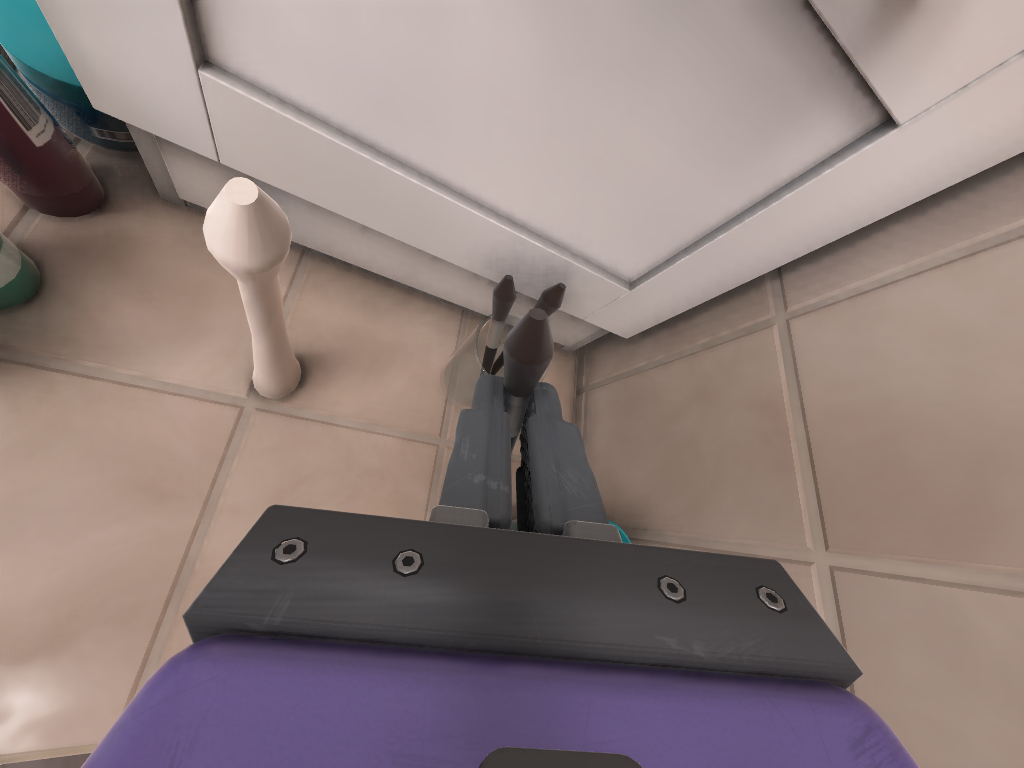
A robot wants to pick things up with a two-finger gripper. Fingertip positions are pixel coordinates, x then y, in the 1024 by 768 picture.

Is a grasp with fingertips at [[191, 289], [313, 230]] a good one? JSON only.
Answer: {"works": true}

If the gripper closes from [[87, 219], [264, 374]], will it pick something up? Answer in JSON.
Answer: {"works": false, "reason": "misses"}

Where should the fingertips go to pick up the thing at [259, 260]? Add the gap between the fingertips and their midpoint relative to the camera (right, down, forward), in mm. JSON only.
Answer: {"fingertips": [[199, 281], [307, 236]], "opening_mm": 41, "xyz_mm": [-94, -47, 134]}

